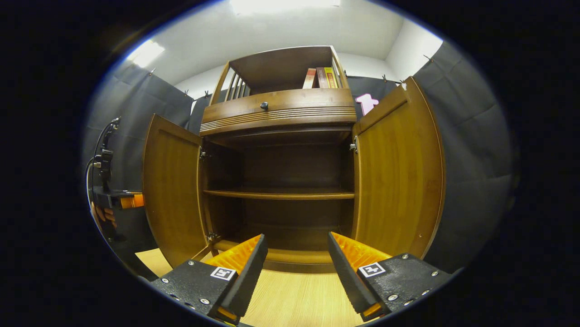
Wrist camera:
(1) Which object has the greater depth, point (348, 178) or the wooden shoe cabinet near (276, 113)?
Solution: point (348, 178)
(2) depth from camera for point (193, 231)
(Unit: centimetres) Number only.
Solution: 42.0
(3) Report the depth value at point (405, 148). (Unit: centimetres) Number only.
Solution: 18.2
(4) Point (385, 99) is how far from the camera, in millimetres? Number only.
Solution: 210
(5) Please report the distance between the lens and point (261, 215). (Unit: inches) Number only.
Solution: 34.1
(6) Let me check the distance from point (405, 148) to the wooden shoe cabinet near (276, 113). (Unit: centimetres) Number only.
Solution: 39.2
